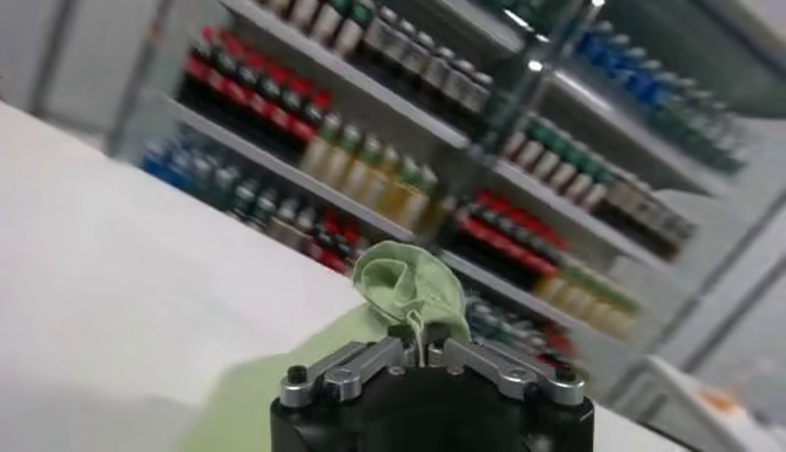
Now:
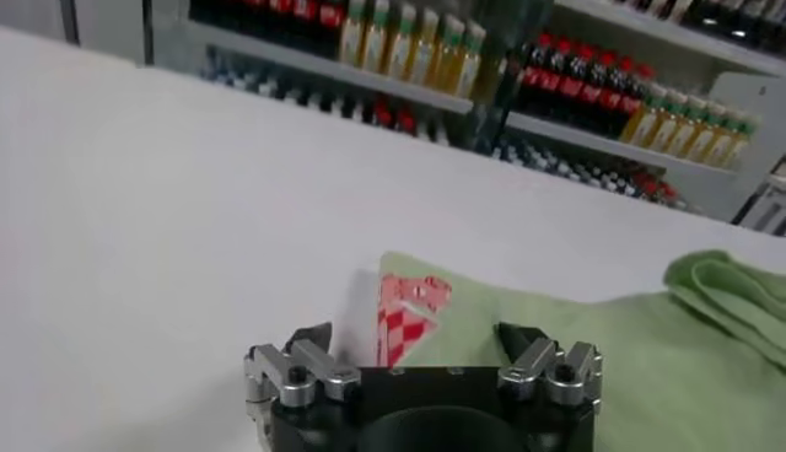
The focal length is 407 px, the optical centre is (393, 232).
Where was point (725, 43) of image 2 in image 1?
[620, 236]
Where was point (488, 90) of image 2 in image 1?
[430, 227]
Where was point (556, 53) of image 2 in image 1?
[490, 210]
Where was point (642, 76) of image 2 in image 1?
[557, 246]
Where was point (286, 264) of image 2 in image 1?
[191, 403]
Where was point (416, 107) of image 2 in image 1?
[363, 225]
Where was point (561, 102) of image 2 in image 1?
[490, 251]
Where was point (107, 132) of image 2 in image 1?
[57, 226]
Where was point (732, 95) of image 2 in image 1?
[624, 277]
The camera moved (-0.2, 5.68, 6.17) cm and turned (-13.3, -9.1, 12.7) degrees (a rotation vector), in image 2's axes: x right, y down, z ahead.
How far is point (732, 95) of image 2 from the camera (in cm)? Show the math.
Same point in image 1: (624, 277)
Lens distortion: small
With the camera's turn undone = (624, 277) rotated by (13.3, 9.1, -12.7) degrees = (717, 115)
Disparity in y = 115 - 95 = 20 px
Pixels from centre = 115 - 232 = -117 px
Depth = (focal length × move down - pixels from centre × move ahead) / disparity = (407 × 5.68 - (-117) × 6.17) / 20 = (2311.76 - (-721.89)) / 20 = 3033.65 / 20 = 151.7 cm
